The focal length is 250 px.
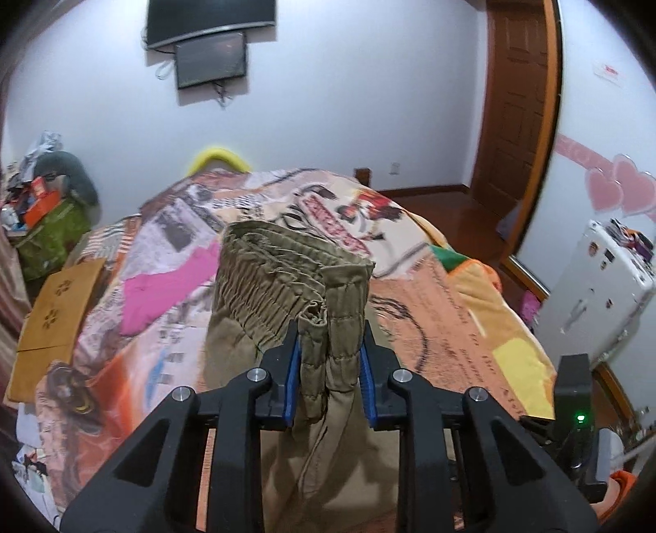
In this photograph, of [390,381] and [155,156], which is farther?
[155,156]

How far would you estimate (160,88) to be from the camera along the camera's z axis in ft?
2.943

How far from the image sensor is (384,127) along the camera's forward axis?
1.554m

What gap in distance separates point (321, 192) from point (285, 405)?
1.995 ft

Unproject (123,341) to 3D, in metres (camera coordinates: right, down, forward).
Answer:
(-0.371, 0.138, 0.323)

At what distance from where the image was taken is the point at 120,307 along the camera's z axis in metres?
0.380

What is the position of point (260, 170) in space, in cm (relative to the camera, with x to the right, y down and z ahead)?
(-43.2, -58.7, 145.7)

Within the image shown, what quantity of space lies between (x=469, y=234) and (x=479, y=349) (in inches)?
58.48

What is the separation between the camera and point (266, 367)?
83 millimetres

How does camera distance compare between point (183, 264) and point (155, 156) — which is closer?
point (183, 264)

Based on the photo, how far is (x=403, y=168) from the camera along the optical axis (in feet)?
5.971

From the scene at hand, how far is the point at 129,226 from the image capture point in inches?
29.86

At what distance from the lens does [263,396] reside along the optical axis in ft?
0.230

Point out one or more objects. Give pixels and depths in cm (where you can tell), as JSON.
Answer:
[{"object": "gathered elastic waistband", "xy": [286, 270]}, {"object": "cluttered green bag", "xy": [49, 238]}, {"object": "wooden door", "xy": [516, 102], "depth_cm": 123.1}, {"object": "white appliance", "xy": [594, 287]}, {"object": "brown cardboard box", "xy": [53, 311]}]

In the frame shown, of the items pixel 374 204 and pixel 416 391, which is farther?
pixel 374 204

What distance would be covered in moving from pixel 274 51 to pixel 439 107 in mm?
1288

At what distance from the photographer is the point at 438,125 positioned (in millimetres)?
1665

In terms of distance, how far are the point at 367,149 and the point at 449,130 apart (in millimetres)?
803
